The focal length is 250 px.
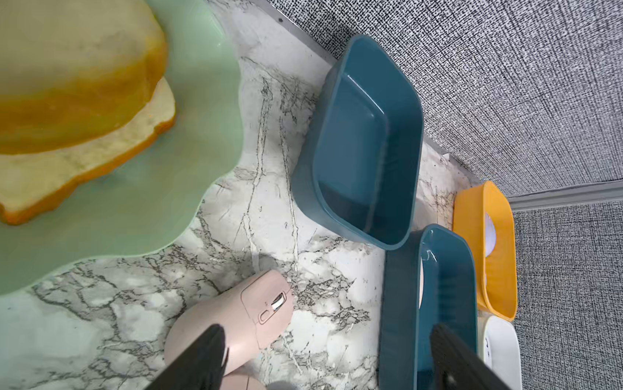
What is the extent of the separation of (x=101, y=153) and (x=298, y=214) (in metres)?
0.180

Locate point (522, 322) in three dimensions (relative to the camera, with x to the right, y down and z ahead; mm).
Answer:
(574, 324, 647)

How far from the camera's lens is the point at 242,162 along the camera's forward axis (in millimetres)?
260

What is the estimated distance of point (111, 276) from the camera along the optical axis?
19.0 centimetres

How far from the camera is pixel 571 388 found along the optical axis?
0.545 m

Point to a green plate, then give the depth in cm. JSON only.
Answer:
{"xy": [175, 184], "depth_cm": 19.1}

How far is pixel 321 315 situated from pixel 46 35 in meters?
0.293

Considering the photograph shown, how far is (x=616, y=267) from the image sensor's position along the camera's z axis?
541 millimetres

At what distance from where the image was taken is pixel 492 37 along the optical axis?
332 mm

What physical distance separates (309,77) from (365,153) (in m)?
0.127

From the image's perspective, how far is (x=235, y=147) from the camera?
0.654 feet

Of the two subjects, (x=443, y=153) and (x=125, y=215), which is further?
(x=443, y=153)

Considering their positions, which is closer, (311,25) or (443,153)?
(311,25)

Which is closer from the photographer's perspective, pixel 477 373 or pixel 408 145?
pixel 477 373

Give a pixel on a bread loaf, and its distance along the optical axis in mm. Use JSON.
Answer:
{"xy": [57, 65], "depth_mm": 128}

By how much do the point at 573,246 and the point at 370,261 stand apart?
0.649 m

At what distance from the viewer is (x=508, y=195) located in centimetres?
71.8

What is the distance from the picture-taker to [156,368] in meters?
0.196

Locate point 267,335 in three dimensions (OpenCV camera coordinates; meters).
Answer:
(-0.037, 0.114, 0.217)
